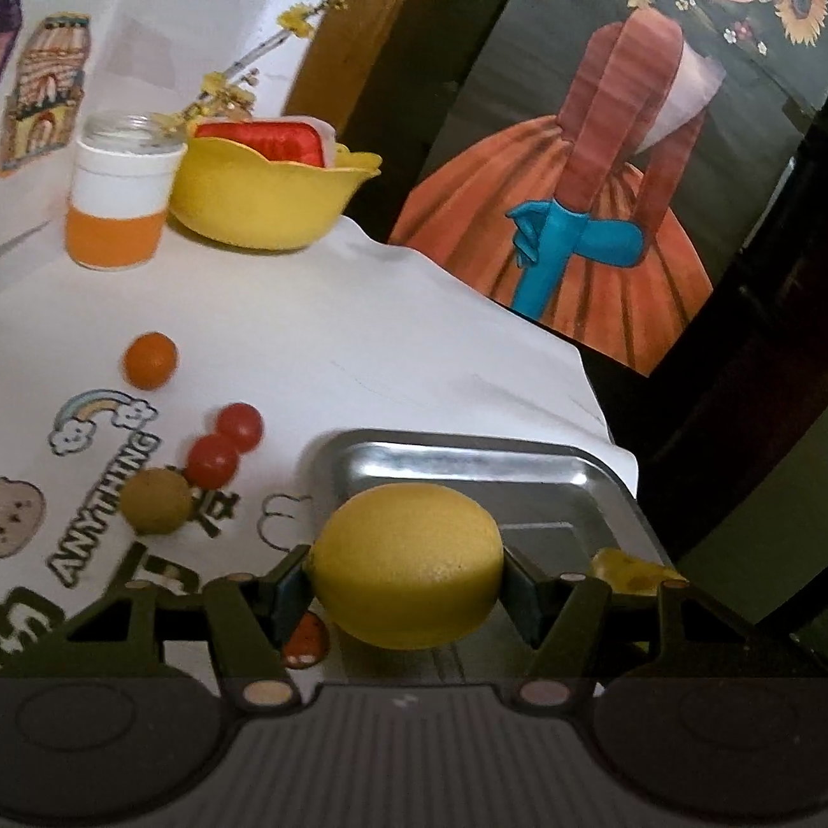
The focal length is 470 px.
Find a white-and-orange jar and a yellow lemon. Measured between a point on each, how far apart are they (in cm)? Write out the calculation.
White-and-orange jar: pixel (118, 204), depth ≈ 24.4 cm
Yellow lemon: pixel (405, 570), depth ≈ 12.2 cm
Gap across the image ≈ 27.3 cm
Depth gap = 24.4 − 12.2 = 12.2 cm
Distance = √(gap across the image² + depth gap²) = √(27.3² + 12.2²) = 29.9 cm
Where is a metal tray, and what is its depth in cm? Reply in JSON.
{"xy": [465, 465], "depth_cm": 26.6}
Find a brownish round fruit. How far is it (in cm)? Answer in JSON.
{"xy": [155, 501], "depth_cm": 15.9}
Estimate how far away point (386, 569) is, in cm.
12.2
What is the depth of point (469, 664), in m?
0.181
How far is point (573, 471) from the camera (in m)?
0.297
